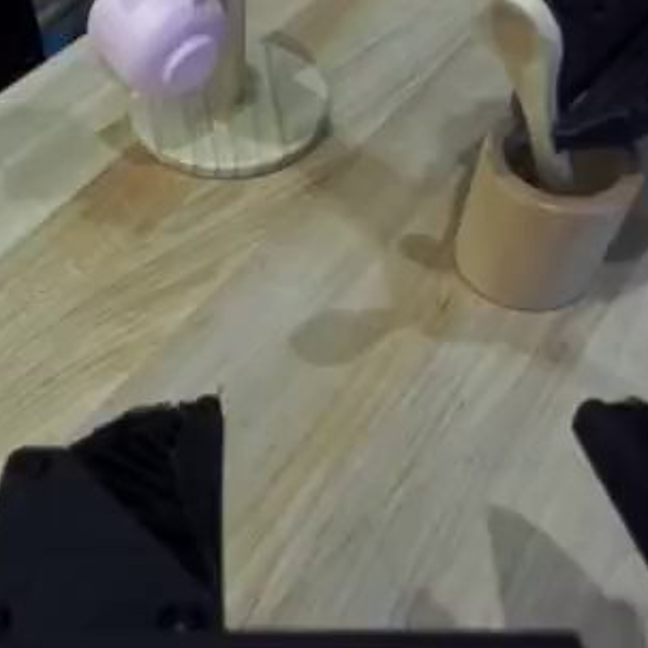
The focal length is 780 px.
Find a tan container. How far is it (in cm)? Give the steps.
Position in the image: (533, 240)
Edges: (467, 202), (610, 240)
Span in the image = √((610 − 467)² + (240 − 202)²) = 148 px
True span ≈ 5.4 cm
Distance = focal length × true span / span in the image = 780 × 5.4 / 148 = 28.5 cm
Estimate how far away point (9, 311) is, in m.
0.331
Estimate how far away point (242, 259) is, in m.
0.344
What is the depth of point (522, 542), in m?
0.266
